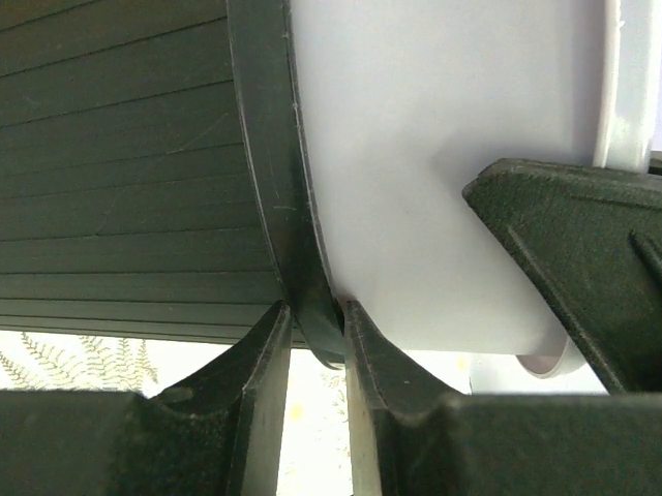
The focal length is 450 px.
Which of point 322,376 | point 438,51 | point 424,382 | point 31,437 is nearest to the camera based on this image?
point 31,437

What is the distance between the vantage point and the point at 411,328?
140mm

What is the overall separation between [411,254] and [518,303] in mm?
33

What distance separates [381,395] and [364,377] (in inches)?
0.42

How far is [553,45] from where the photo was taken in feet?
0.315

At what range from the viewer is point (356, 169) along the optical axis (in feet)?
0.386

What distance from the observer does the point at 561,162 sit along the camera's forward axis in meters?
0.105

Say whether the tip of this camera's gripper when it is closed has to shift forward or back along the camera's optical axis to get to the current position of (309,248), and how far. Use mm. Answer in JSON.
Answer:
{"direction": "back", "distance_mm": 23}

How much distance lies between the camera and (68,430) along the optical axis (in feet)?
0.103

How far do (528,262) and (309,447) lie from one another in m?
0.476

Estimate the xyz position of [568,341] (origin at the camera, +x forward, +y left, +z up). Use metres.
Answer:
(0.123, -0.066, -0.026)

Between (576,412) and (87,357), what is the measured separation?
0.401m

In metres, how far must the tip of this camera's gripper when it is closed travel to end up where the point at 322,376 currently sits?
0.428

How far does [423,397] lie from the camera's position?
2.89 inches

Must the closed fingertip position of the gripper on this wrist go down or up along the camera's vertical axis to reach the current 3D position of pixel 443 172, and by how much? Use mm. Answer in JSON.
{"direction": "up", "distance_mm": 40}

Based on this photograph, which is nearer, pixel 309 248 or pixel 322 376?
pixel 309 248

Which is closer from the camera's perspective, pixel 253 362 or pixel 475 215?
pixel 253 362

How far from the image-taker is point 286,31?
0.103 m

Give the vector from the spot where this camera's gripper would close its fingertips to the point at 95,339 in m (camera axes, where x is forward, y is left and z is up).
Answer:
(0.220, 0.194, -0.057)

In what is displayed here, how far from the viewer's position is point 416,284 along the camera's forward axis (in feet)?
0.431

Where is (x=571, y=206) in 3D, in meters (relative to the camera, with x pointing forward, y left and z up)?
(0.096, -0.052, 0.009)

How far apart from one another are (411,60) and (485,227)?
0.153ft

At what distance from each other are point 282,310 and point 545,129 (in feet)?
0.274

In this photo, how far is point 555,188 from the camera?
95 mm

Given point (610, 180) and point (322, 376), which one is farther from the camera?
point (322, 376)

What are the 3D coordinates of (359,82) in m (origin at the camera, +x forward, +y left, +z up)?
(0.108, -0.007, 0.040)

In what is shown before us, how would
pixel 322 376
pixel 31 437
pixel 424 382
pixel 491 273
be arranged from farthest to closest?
pixel 322 376
pixel 491 273
pixel 424 382
pixel 31 437
